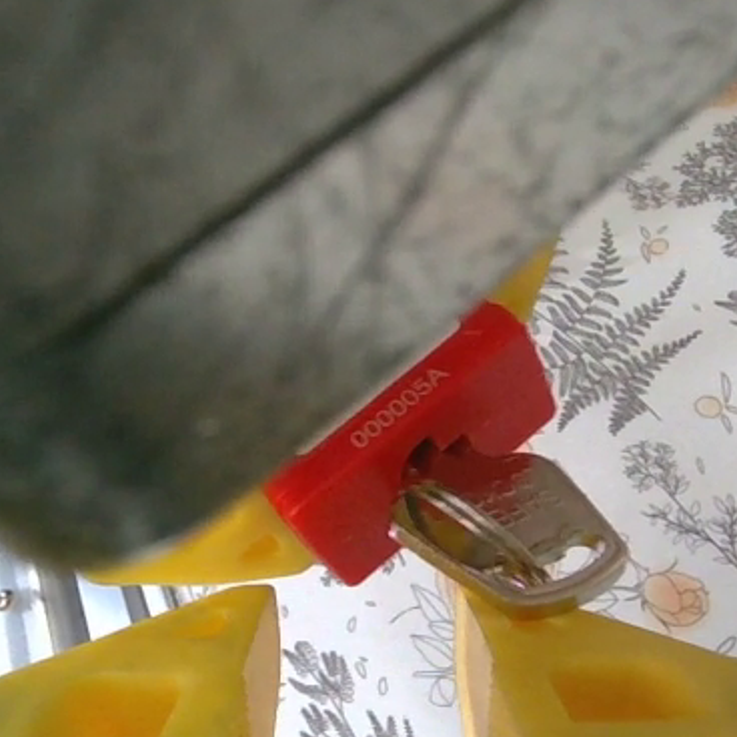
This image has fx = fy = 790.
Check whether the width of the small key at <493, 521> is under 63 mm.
Yes.
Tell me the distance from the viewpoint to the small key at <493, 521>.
88 mm.
